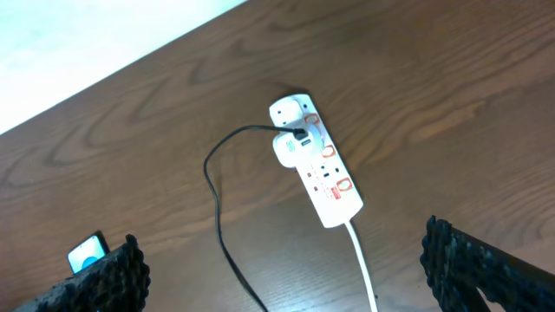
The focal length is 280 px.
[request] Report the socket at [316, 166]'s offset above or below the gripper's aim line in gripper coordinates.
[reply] 118 millimeters down.
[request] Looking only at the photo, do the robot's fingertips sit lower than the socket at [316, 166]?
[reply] Yes.
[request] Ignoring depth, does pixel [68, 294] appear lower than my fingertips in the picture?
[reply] Yes.
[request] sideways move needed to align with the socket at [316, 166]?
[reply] 60 millimeters right.
